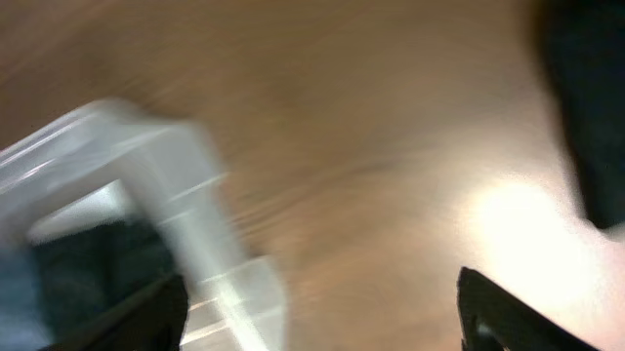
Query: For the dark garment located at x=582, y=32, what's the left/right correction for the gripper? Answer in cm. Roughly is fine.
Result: 24 cm to the right
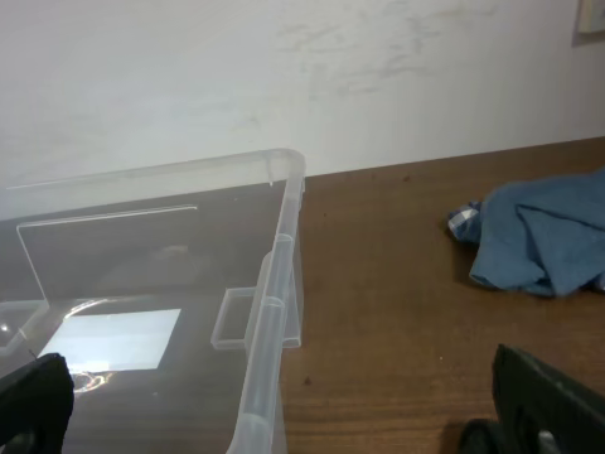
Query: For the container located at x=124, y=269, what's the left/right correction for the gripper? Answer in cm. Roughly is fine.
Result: 15 cm to the left
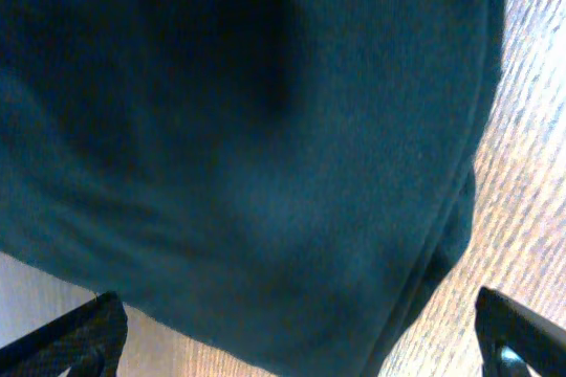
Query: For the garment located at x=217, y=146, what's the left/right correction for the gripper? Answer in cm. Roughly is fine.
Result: 3 cm to the left
